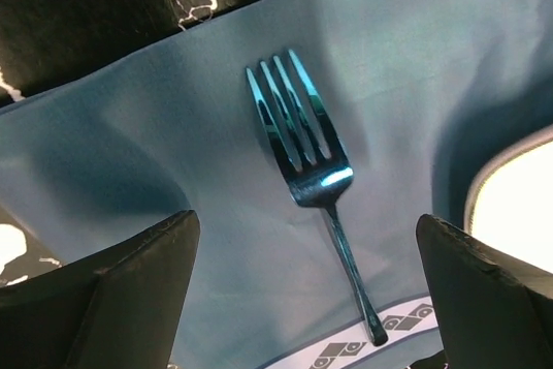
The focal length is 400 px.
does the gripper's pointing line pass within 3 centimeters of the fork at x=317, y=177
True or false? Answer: true
